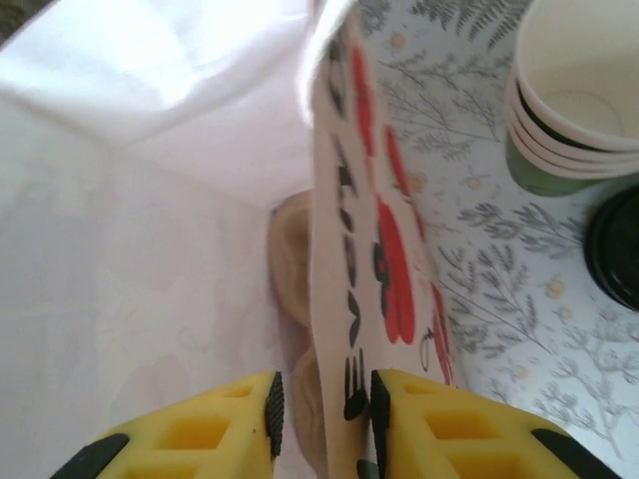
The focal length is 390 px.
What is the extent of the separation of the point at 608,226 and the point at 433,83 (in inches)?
6.96

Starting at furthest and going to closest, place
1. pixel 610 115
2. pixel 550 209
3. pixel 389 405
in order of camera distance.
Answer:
pixel 550 209 > pixel 610 115 > pixel 389 405

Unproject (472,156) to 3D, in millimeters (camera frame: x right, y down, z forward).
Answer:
(124, -68, 319)

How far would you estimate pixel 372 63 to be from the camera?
0.356 metres

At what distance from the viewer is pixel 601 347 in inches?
10.84

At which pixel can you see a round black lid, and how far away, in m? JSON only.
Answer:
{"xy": [620, 248], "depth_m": 0.257}

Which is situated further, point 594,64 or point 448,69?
point 448,69

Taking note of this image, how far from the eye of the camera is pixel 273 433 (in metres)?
0.082

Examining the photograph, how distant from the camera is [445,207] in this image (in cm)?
32.1

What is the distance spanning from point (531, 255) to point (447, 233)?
6.4 cm

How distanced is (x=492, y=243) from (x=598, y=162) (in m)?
0.136

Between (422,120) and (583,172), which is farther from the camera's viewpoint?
(422,120)

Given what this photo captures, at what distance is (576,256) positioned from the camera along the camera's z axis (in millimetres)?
287

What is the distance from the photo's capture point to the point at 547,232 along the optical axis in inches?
11.63

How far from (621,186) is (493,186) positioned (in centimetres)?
8.6

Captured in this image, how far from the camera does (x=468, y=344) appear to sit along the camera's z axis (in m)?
0.303

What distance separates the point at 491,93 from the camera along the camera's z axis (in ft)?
1.052

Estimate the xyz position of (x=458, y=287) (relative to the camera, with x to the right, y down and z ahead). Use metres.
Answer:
(0.109, 0.039, 0.311)
